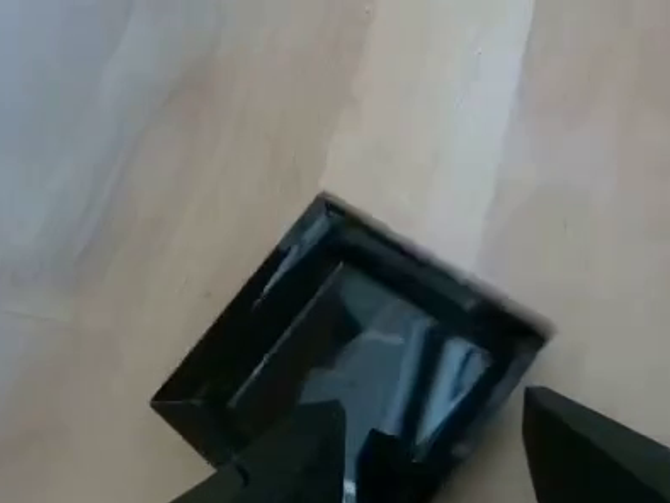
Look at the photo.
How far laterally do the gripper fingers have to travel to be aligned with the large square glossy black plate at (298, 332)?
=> left: 28 millimetres
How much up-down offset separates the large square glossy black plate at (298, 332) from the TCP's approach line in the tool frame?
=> up: 8 millimetres
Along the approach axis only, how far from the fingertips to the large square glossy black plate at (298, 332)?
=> approximately 20 millimetres
